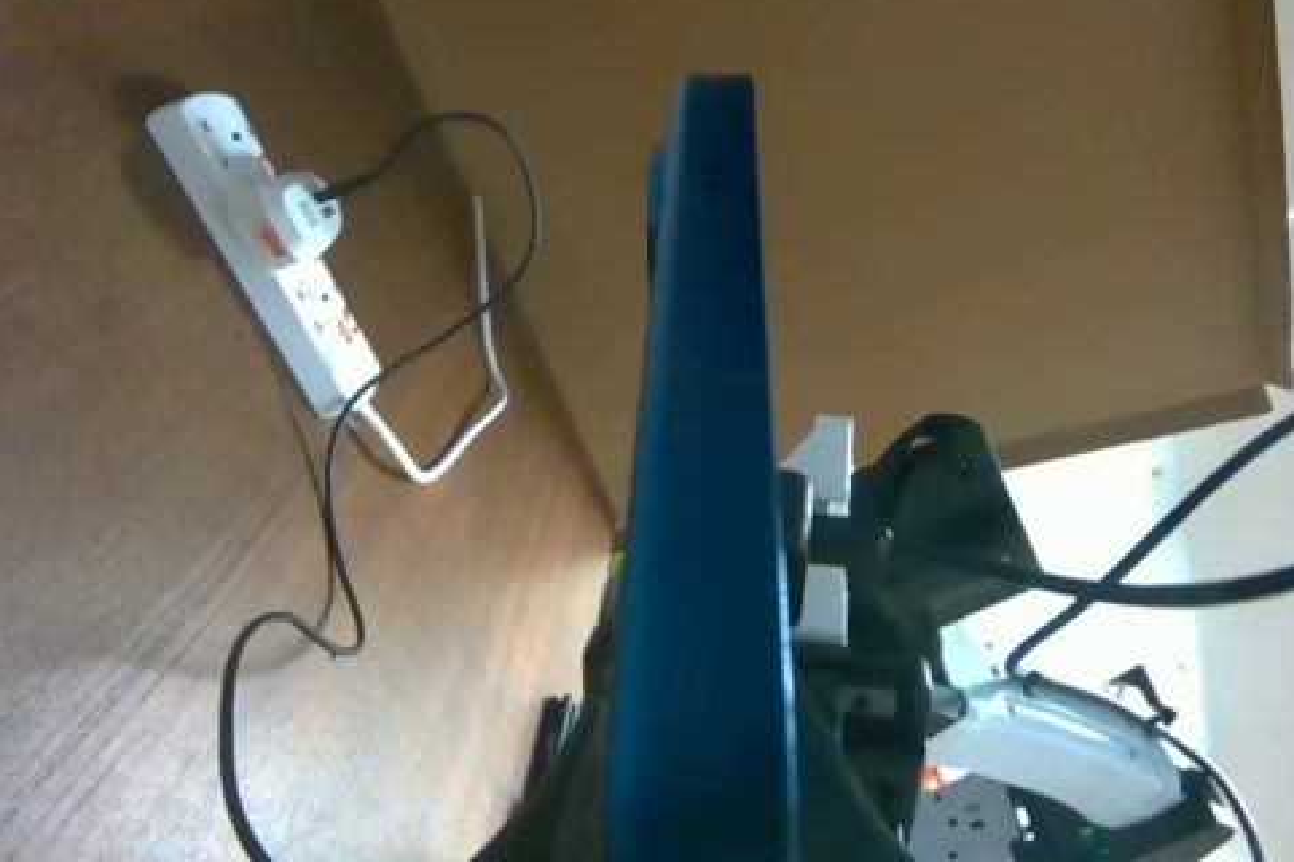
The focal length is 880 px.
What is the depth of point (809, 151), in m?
0.862
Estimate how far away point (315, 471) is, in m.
0.544
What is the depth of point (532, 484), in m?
0.863
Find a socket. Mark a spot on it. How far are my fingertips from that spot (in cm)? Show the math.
Where the fingertips would meet: at (715, 689), depth ≈ 9.5 cm
Socket: at (200, 127), depth ≈ 49.4 cm
Forward = object depth - fingertip depth = 49.4 - 9.5 = 39.9 cm
Right of the fingertips ≈ -29.8 cm
Down from the fingertips ≈ -17.8 cm
Straight-line distance = sqrt(forward^2 + right^2 + down^2) = sqrt(39.9^2 + (-29.8)^2 + (-17.8)^2) = 52.9 cm
